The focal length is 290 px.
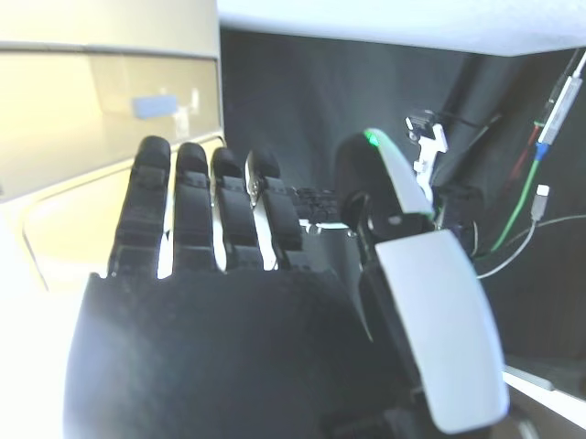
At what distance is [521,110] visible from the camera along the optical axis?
1.905ft

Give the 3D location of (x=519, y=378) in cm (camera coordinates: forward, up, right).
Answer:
(43.9, -22.6, 35.6)

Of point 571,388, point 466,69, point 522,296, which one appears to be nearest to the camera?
point 571,388

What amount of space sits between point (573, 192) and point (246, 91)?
0.837 meters

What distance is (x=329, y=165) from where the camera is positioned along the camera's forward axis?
73.9 centimetres

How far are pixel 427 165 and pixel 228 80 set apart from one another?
0.532 meters

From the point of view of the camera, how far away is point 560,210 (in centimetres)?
70.4

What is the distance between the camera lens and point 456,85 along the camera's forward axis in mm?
593

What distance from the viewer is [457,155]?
2.154ft

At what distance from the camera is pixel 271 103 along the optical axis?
703 mm

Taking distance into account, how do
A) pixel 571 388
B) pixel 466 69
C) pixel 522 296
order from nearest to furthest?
pixel 571 388, pixel 466 69, pixel 522 296

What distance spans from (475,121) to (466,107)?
3.7 cm

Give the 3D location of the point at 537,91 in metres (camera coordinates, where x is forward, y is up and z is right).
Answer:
(0.555, 0.290, 0.490)

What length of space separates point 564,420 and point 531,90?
59.0 cm

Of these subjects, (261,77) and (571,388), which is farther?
(261,77)

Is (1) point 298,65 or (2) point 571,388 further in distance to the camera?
(1) point 298,65

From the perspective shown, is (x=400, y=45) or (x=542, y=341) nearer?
(x=400, y=45)

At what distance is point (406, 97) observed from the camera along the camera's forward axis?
629 mm

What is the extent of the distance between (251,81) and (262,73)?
0.033 meters

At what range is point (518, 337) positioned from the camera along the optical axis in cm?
90.7

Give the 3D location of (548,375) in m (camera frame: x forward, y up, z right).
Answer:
(0.407, -0.207, 0.375)

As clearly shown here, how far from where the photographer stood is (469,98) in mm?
598

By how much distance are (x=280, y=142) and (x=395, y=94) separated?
0.944 ft
